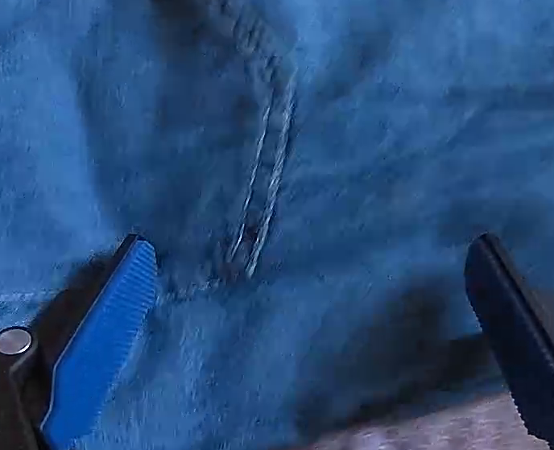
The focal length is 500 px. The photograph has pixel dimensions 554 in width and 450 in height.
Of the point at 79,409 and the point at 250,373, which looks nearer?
the point at 79,409

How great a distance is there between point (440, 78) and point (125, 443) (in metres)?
0.13

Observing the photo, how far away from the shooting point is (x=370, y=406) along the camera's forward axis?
0.11 m

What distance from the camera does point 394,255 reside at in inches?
4.60

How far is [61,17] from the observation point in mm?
121

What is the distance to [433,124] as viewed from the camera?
129 millimetres

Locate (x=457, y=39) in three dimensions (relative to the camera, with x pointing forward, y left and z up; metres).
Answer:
(0.132, -0.054, 0.054)

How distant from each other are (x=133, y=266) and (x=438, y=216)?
0.07m

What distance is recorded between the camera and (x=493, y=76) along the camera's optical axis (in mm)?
131

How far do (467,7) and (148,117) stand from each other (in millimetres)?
100

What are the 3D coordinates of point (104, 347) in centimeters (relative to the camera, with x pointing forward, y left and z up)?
(8.7, 3.2, -2.4)

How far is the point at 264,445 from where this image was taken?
106mm

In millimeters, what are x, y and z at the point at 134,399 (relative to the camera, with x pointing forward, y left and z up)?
(107, 33, -42)

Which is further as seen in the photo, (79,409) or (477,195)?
(477,195)

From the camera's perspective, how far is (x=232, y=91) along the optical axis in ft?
0.41

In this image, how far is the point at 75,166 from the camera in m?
0.11

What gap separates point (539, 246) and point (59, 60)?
134mm

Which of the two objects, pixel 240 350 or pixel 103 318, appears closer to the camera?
pixel 103 318

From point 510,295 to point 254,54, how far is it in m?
0.09

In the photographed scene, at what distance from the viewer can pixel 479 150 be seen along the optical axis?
0.418ft

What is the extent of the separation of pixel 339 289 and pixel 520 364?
46 mm
